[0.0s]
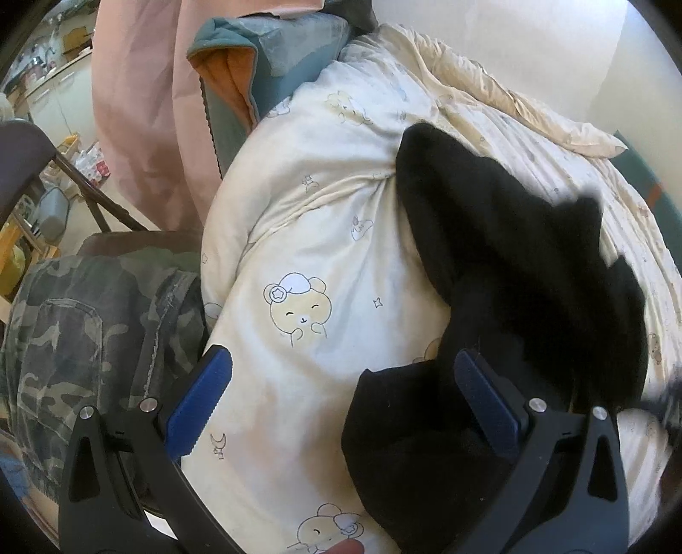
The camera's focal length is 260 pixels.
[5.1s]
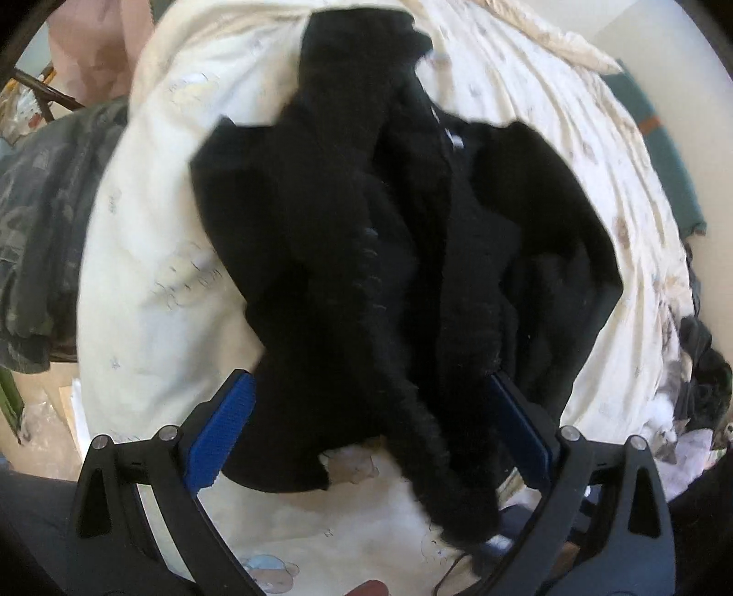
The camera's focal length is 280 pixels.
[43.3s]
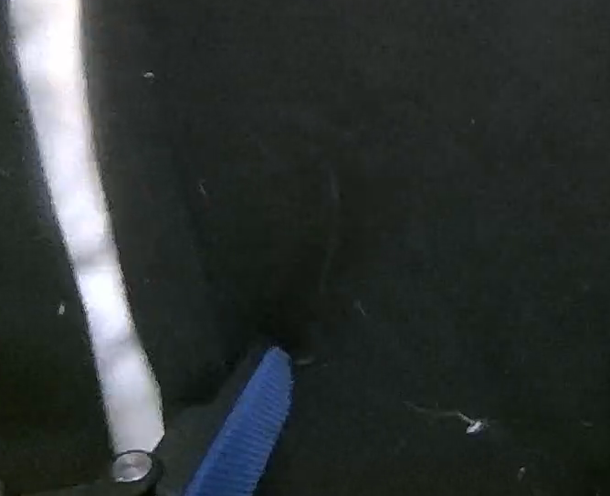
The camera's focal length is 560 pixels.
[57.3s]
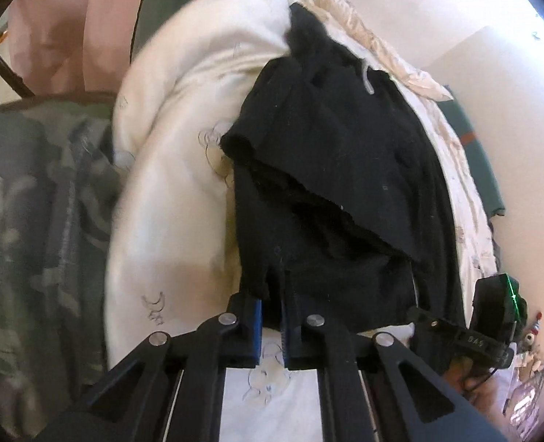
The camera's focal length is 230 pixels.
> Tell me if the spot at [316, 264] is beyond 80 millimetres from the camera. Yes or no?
Yes
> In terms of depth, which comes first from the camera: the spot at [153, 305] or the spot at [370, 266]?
spot at [153, 305]
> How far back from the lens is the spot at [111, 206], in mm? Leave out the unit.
118
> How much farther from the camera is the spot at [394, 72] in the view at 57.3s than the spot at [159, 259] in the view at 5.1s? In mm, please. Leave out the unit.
540
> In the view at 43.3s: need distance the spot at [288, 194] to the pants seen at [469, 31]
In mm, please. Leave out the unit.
49
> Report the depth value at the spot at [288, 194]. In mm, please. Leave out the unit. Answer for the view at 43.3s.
111
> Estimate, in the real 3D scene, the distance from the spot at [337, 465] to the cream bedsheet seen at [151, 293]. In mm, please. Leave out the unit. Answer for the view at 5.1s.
192
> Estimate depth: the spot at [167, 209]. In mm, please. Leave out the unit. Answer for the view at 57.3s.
130
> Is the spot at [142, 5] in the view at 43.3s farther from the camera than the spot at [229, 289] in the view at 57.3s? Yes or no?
No
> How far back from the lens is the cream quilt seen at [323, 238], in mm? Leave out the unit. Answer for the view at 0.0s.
229
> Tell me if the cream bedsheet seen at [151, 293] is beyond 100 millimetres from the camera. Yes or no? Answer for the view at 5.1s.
Yes
